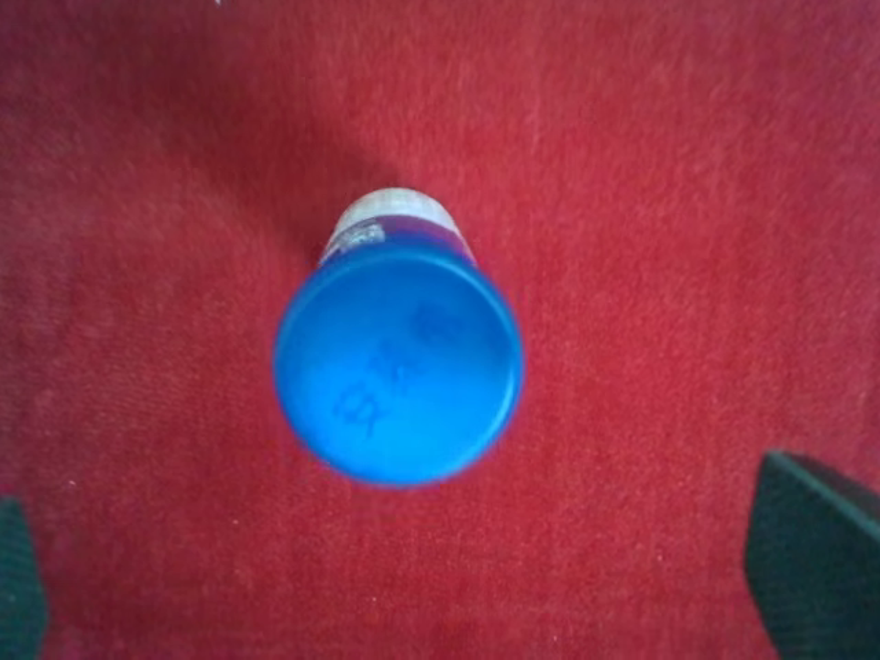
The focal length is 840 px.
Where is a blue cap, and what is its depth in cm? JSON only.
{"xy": [396, 366], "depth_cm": 16.6}
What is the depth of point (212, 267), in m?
0.341
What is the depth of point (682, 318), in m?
0.357
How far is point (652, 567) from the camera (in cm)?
38.5
